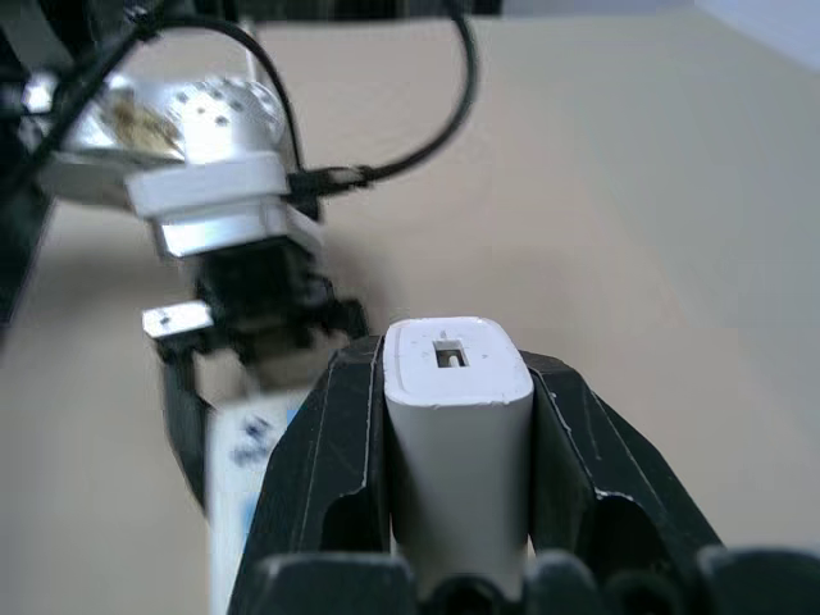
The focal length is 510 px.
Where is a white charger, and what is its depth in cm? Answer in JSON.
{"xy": [456, 377], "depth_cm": 7.4}
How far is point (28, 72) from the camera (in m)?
0.232
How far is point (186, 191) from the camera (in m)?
0.161
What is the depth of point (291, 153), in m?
0.257
